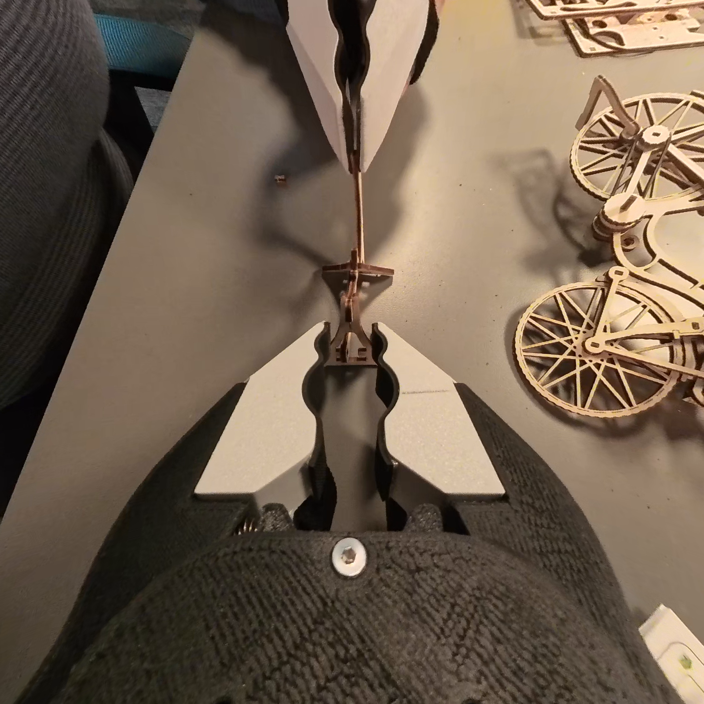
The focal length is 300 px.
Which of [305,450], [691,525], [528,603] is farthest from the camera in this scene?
[691,525]

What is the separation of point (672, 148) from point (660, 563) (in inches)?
7.51

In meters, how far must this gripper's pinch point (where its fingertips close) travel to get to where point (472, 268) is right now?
0.08

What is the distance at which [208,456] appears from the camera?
0.236 feet

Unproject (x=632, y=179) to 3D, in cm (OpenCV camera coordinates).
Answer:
(14.0, -8.6, 14.8)

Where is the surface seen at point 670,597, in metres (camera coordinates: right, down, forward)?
(0.128, 0.099, 0.119)

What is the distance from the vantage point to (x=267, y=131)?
0.20 m

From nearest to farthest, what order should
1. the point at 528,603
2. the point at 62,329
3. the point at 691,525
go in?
the point at 528,603 → the point at 691,525 → the point at 62,329

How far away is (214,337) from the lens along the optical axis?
0.16m

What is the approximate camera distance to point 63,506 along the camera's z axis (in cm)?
13.3

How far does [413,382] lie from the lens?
0.10 metres

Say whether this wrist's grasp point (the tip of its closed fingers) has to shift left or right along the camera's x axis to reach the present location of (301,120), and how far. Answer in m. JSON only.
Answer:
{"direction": "left", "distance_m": 0.035}

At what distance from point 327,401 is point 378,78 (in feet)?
0.47

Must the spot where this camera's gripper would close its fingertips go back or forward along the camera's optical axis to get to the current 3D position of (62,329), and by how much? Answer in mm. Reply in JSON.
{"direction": "forward", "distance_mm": 45}

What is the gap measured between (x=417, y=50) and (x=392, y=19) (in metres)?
0.01

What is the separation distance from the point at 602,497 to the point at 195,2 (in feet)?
7.53

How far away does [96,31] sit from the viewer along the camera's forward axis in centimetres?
18.3

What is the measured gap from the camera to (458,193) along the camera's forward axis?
184 mm

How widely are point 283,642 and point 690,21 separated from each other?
17.24 inches

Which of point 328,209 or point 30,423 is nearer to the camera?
point 328,209

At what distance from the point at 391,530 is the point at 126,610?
10.5 centimetres

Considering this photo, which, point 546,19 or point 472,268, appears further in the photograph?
point 546,19

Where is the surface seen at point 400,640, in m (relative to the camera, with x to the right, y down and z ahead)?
(0.007, 0.040, 0.041)

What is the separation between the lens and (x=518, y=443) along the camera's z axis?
0.07 metres

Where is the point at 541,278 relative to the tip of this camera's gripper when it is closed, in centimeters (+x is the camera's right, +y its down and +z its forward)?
(10.6, -2.7, 1.2)

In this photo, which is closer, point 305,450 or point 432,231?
point 305,450

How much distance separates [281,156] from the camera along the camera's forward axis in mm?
197
